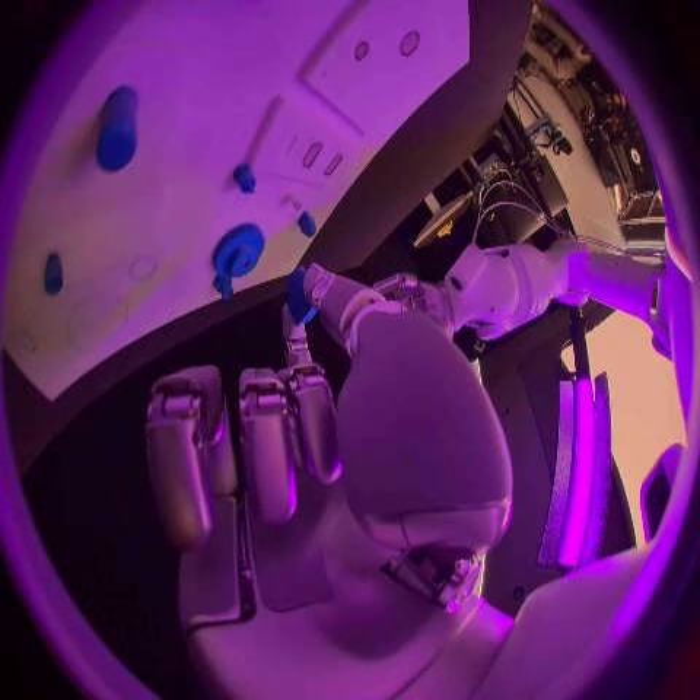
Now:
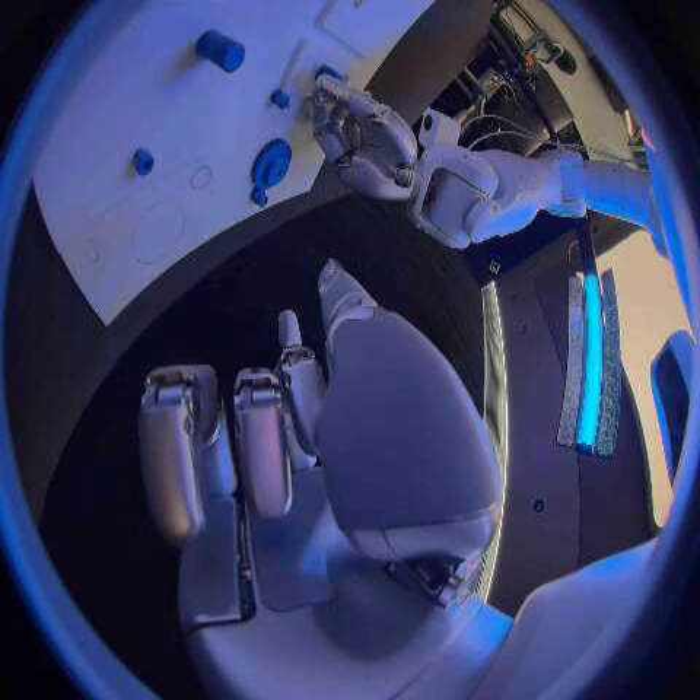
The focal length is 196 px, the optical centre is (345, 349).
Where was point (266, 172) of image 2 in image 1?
[230, 260]
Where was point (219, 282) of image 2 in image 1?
[177, 363]
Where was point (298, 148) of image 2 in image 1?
[273, 232]
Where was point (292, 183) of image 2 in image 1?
[264, 269]
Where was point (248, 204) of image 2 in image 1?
[209, 292]
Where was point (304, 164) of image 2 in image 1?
[281, 249]
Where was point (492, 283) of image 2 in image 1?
[474, 363]
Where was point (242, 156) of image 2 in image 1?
[197, 243]
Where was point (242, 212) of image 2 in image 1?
[201, 299]
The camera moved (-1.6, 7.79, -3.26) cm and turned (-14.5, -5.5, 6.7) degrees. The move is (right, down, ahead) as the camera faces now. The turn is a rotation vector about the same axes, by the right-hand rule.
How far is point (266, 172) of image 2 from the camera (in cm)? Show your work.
Match in image 1: (230, 260)
Lens distortion: too large to triangulate
Estimated depth: about 20.1 cm
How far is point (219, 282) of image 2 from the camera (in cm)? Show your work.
Match in image 1: (177, 363)
Lens distortion: too large to triangulate
Estimated depth: about 29.9 cm
